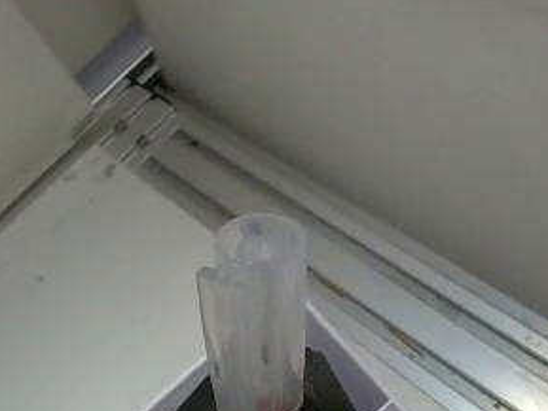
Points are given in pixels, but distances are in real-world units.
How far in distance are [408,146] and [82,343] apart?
223 millimetres

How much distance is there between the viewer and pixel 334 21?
1.267 ft

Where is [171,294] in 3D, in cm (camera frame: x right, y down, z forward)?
(-6.1, 5.3, 44.5)

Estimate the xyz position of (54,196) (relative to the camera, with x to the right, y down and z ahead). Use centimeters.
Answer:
(-15.3, -0.6, 53.1)

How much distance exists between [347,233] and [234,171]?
103mm

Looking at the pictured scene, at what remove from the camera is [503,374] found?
0.362 metres

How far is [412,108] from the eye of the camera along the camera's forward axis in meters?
0.379

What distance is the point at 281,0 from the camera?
1.353ft

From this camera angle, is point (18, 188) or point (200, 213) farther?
point (18, 188)

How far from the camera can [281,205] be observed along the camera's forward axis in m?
0.481

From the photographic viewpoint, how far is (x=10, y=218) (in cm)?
55.2

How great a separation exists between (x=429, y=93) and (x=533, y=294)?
122mm

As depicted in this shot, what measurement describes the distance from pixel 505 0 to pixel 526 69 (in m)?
0.030

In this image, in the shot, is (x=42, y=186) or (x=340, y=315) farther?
(x=42, y=186)

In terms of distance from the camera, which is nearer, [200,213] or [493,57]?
[493,57]

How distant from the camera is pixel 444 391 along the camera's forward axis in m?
0.365

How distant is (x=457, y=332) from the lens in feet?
1.259

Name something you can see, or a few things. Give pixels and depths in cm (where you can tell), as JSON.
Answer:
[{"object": "clear-capped red pen", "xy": [256, 298]}, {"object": "metal rail", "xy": [507, 383], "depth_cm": 35.8}]
